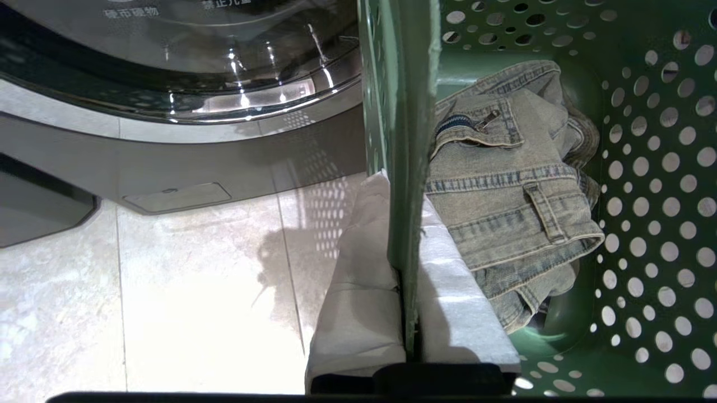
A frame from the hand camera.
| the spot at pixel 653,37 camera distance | 29 centimetres |
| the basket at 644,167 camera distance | 30 centimetres |
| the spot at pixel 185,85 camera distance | 41 centimetres |
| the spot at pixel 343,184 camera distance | 86 centimetres |
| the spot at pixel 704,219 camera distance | 25 centimetres |
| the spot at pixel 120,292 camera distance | 75 centimetres |
